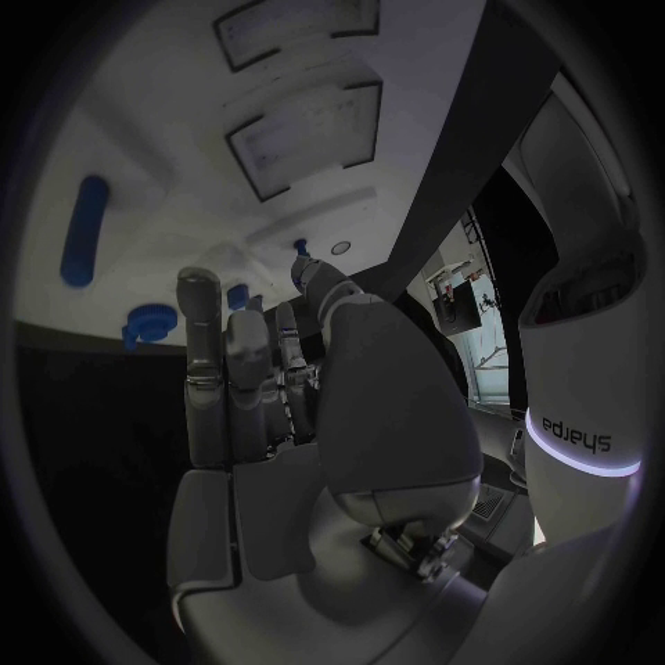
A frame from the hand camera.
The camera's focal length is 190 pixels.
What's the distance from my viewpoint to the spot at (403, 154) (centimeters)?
10.3 centimetres.
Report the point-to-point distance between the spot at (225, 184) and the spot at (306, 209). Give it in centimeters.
It comes to 6.3 centimetres.
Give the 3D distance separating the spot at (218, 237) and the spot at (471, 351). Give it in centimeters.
That's roughly 444.9 centimetres.
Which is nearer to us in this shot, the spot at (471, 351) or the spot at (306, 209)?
Going with the spot at (306, 209).
